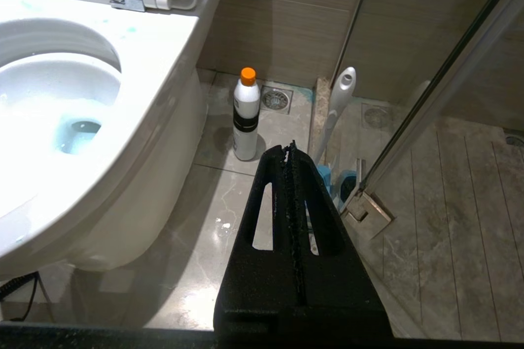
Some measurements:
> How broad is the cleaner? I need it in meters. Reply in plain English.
Width-wise, the cleaner comes in at 0.056 metres.
